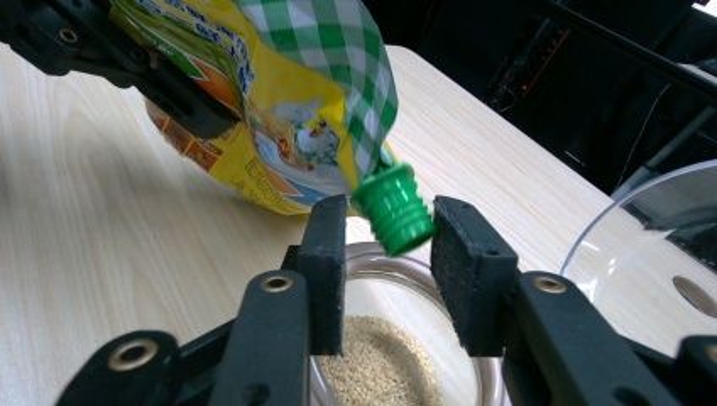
From the lens, the surface at (426, 73) is about sixty centimetres away.
The nearer to the camera, of the surface at (161, 32) and the surface at (22, 273), is the surface at (161, 32).
In this photo, of the surface at (146, 24) and the surface at (41, 93), the more distant one is the surface at (41, 93).
The surface at (41, 93) and the surface at (22, 273) are seventeen centimetres apart.
Measured from the camera, the surface at (570, 110) is one hundred sixty-six centimetres away.
As the crow flies, the surface at (146, 24) to the surface at (589, 132) is two hundred three centimetres.
The surface at (426, 73) and the surface at (570, 110) are one hundred thirty-seven centimetres apart.
